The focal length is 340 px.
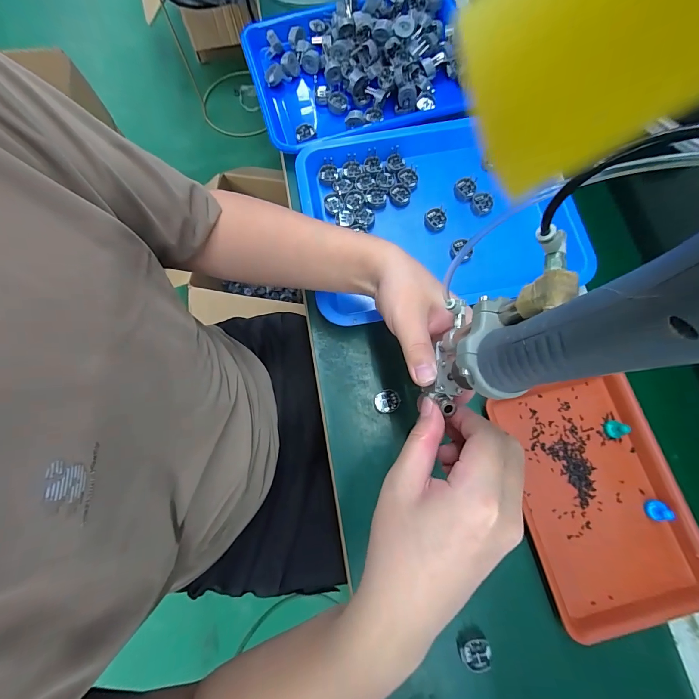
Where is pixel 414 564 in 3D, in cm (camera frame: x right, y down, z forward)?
(3.5, 11.5, 18.3)

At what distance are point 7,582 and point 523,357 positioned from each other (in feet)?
0.86

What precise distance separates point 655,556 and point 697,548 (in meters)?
0.04

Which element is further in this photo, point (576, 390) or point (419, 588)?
point (576, 390)

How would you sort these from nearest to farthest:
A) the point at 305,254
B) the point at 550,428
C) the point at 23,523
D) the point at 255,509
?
1. the point at 23,523
2. the point at 305,254
3. the point at 550,428
4. the point at 255,509

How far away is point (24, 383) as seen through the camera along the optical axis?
0.17 m

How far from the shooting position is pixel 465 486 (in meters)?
0.18

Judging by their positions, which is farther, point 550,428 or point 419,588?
point 550,428

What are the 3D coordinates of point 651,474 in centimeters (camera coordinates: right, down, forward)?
(32.2, 13.4, 36.6)

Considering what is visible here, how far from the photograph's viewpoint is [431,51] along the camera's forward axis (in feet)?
1.63

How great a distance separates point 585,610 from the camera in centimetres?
33.0

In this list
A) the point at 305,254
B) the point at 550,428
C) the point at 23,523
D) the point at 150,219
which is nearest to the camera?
the point at 23,523

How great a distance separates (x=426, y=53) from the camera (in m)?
0.49

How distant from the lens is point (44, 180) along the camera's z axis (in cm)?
17.9

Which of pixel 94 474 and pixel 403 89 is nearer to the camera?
pixel 94 474

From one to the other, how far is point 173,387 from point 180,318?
58 mm

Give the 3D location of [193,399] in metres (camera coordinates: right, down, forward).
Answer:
(-0.137, 0.044, 0.300)

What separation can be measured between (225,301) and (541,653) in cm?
94.7

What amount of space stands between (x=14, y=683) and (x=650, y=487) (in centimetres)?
51.8

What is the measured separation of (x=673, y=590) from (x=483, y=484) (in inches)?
12.70

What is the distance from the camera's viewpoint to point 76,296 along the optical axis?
19.5 cm

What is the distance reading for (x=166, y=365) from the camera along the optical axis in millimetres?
264

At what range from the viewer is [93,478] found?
21.0 centimetres
